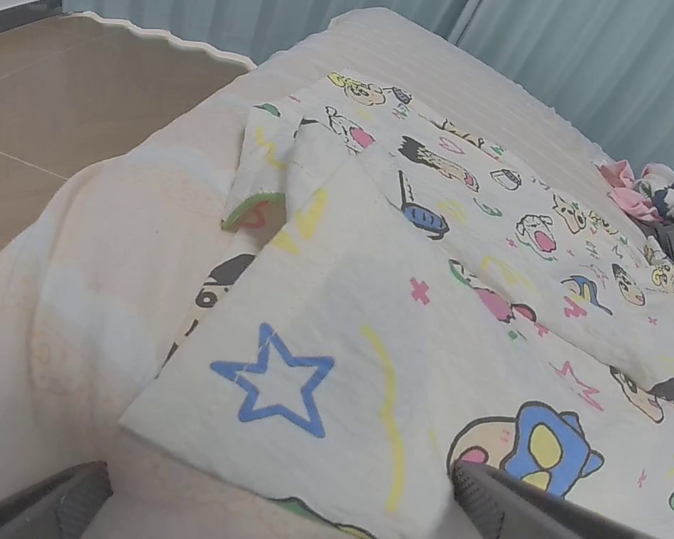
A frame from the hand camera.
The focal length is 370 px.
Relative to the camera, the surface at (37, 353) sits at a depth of 2.8 inches.
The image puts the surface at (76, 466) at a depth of 2.6 inches.
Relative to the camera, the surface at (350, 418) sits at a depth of 3.3 inches.
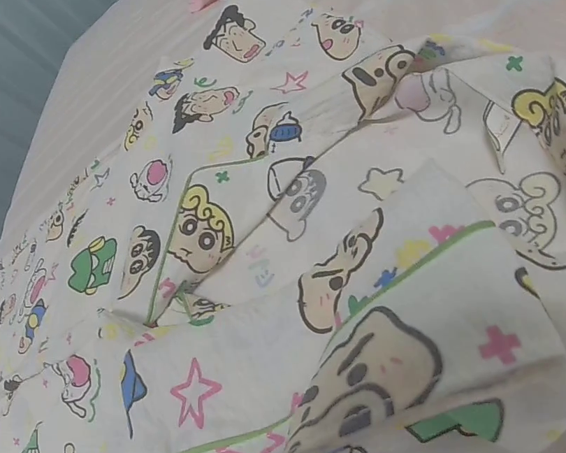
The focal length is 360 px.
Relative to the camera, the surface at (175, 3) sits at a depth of 22.1 inches.
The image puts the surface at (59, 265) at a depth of 11.9 inches.
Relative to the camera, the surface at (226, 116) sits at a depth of 10.6 inches.
